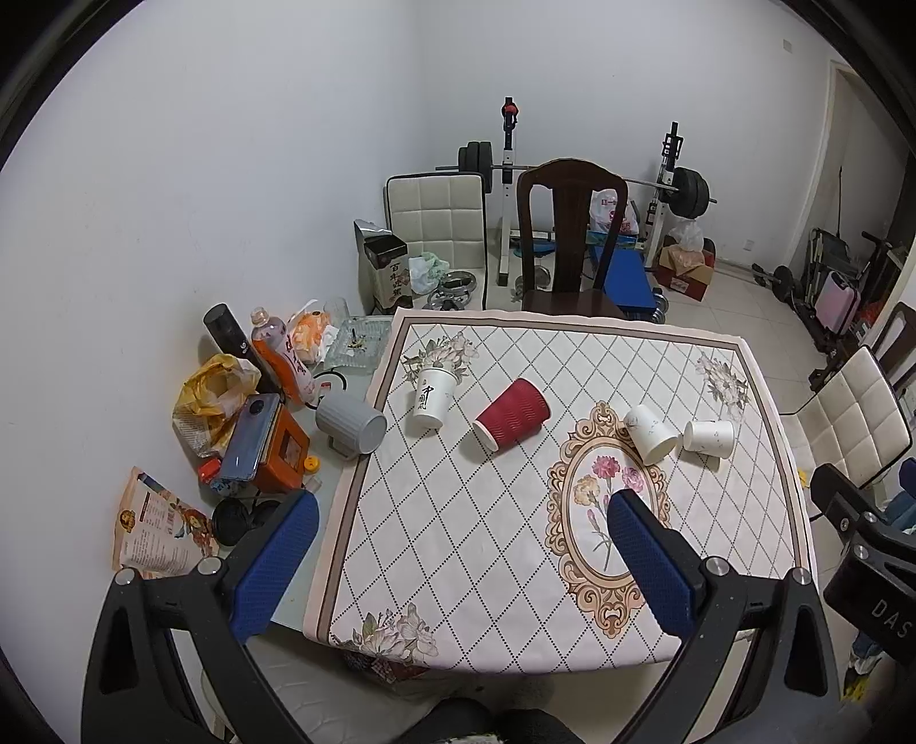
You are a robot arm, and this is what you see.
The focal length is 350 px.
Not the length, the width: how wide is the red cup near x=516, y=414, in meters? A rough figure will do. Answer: 0.08 m
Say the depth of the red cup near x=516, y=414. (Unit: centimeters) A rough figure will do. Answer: 55 cm
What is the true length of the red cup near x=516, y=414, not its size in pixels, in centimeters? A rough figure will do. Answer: 12 cm
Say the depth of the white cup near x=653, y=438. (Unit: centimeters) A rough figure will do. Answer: 50 cm
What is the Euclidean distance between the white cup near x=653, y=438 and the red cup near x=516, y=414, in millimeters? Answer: 230 mm
